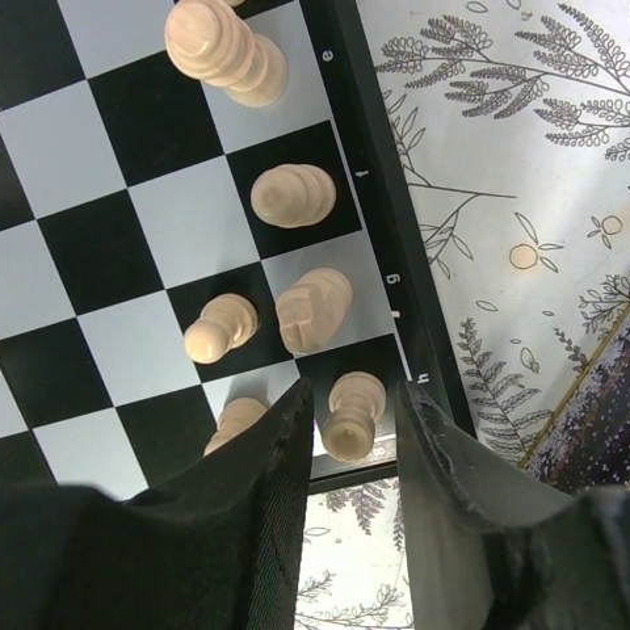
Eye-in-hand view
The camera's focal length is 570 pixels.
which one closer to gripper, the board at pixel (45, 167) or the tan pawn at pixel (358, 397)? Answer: The tan pawn.
